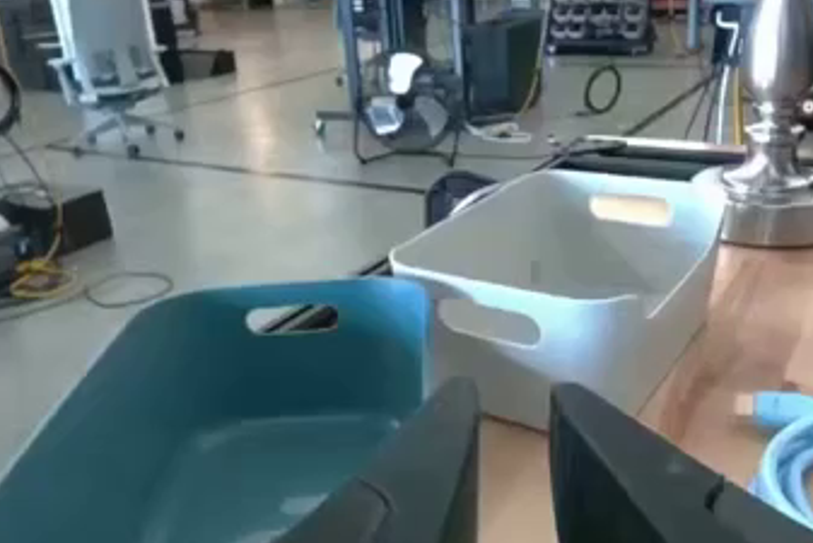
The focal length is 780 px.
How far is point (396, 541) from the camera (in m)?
0.064
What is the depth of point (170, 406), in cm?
38.1
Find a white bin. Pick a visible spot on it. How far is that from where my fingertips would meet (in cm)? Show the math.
Where the fingertips would meet: pixel (513, 415), depth: about 11.0 cm
White bin: pixel (565, 271), depth: about 51.4 cm
Forward = object depth - fingertip depth = 51.4 - 11.0 = 40.4 cm
Right of the fingertips: about 7.2 cm
Down from the fingertips: about -2.4 cm
Distance = sqrt(forward^2 + right^2 + down^2) = sqrt(40.4^2 + 7.2^2 + (-2.4)^2) = 41.1 cm
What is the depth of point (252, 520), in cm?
32.7
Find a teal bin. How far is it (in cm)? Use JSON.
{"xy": [223, 418], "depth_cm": 39.6}
